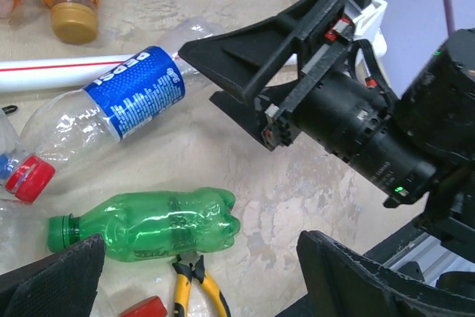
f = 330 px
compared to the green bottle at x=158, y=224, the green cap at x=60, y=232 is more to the left in this shot.
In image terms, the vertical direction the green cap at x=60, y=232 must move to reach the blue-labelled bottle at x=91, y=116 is up.
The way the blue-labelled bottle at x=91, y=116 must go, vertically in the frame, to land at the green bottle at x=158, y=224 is down.
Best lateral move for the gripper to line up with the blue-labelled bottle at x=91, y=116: left.
